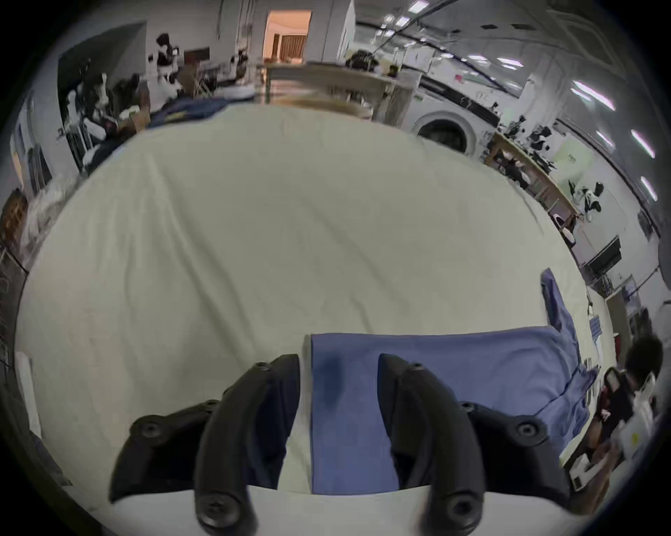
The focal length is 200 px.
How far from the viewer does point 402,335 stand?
0.182 m

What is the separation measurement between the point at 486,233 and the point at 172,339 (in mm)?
510

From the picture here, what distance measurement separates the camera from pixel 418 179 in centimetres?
36.7

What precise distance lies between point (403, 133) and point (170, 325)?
79.6cm

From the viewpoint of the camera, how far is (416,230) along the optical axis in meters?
0.273

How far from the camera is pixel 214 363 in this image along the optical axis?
0.135 m

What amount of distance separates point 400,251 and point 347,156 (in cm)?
24.3

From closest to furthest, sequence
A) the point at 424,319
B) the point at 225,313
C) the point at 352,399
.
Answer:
the point at 352,399 < the point at 225,313 < the point at 424,319

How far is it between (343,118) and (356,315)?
2.091 ft

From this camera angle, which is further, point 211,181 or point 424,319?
point 211,181

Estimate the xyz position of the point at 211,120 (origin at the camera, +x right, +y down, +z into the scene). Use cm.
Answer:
(-35.3, -42.2, 39.0)

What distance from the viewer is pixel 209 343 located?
0.469ft

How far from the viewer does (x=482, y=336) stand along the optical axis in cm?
17.7

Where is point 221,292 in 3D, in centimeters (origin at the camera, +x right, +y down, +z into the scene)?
(-10.9, 2.2, 16.8)

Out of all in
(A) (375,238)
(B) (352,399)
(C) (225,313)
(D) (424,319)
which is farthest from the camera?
(A) (375,238)

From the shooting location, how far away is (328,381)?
0.136 m

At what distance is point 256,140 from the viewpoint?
1.109ft

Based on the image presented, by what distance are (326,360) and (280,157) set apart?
0.330 m

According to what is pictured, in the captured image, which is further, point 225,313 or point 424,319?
point 424,319

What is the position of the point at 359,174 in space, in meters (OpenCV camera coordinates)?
(0.041, -0.167, 0.325)

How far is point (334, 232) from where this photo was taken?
9.30 inches

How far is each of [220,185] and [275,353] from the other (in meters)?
0.245

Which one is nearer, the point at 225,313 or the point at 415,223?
the point at 225,313
